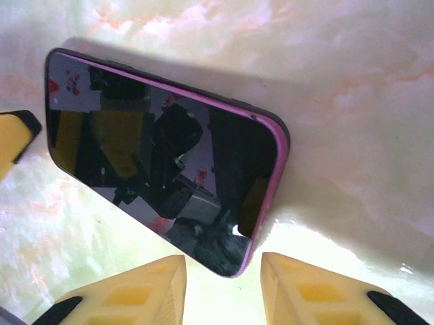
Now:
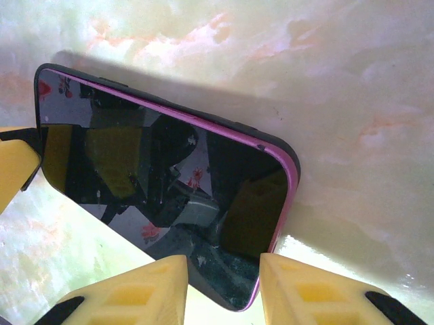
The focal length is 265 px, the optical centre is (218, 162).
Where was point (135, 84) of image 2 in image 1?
[134, 63]
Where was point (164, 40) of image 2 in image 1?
[160, 20]
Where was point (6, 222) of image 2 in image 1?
[8, 207]
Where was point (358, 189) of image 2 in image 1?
[333, 147]
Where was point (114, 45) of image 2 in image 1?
[115, 27]
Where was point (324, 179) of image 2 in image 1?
[303, 140]
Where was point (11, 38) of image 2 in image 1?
[19, 25]
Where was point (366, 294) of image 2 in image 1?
on the gripper
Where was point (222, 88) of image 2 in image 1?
[212, 61]
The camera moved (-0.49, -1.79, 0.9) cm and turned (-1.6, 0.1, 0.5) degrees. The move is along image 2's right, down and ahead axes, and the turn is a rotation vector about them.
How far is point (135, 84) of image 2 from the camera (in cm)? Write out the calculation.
Match in image 1: (134, 63)
Lens distortion: small
Corrected for the turn = (134, 63) rotated by (1.6, -0.1, -0.5) degrees = (132, 55)
Shift in y = 55 - 84 = -29 px
Pixels from centre = 55 - 162 = -107 px
Depth = (focal length × move down - pixels from centre × move ahead) / shift = (265 × (-1.79) - (-107) × 0.9) / (-29) = (-474.35 - (-96.3)) / (-29) = -378.05 / (-29) = 13.0 cm
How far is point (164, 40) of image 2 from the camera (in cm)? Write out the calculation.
Match in image 1: (160, 20)
Lens distortion: small
Corrected for the turn = (160, 20) rotated by (1.6, -0.1, -0.5) degrees = (157, 11)
Shift in y = 11 - 40 = -29 px
Pixels from centre = 11 - 162 = -151 px
Depth = (focal length × move down - pixels from centre × move ahead) / shift = (265 × (-1.79) - (-151) × 0.9) / (-29) = (-474.35 - (-135.9)) / (-29) = -338.45 / (-29) = 11.7 cm
